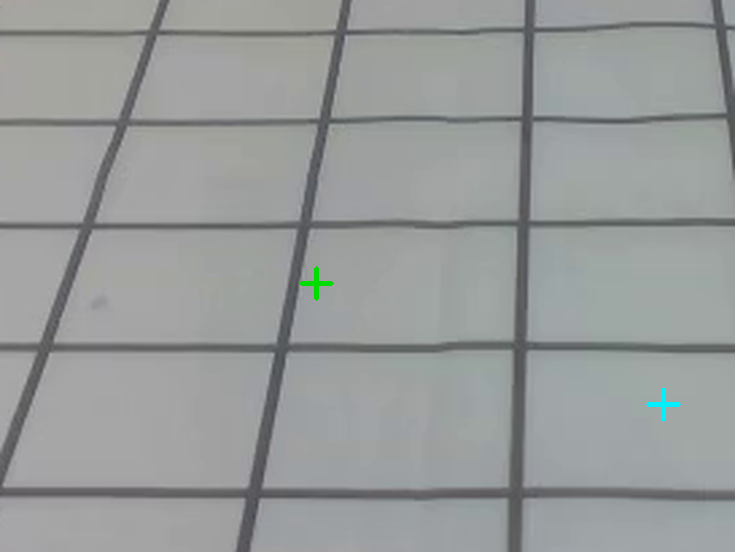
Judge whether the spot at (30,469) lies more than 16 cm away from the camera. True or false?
true

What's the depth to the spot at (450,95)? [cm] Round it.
~39 cm

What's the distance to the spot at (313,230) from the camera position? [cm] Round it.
~35 cm

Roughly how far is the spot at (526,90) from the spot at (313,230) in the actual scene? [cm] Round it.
~7 cm

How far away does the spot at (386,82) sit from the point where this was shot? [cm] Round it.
~39 cm

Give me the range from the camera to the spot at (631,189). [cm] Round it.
~35 cm

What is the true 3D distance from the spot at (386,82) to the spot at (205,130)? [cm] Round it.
~4 cm

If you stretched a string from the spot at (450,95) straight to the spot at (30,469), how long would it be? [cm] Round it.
~14 cm

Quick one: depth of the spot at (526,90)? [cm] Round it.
~39 cm

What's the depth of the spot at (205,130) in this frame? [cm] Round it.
~38 cm

